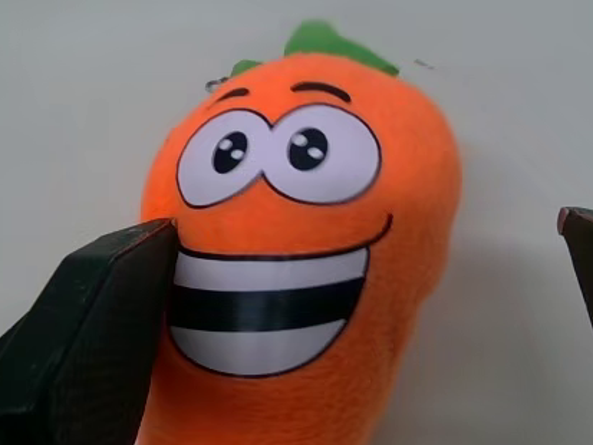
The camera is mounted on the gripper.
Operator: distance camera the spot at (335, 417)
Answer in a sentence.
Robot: The spot at (335, 417) sits 0.095 metres from the camera.
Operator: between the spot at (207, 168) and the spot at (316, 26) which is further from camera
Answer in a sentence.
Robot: Measured from the camera, the farther of the spot at (207, 168) and the spot at (316, 26) is the spot at (316, 26).
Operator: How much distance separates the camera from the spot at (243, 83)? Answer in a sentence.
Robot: The spot at (243, 83) is at a depth of 0.114 metres.
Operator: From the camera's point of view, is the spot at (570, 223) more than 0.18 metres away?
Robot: No
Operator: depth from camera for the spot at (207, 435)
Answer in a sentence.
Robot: Along the camera's viewing axis, the spot at (207, 435) is 0.095 metres out.
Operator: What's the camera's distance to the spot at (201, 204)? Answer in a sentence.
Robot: Measured from the camera, the spot at (201, 204) is 0.102 metres away.
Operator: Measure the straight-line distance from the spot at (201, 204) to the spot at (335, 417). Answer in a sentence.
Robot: The distance from the spot at (201, 204) to the spot at (335, 417) is 0.042 metres.
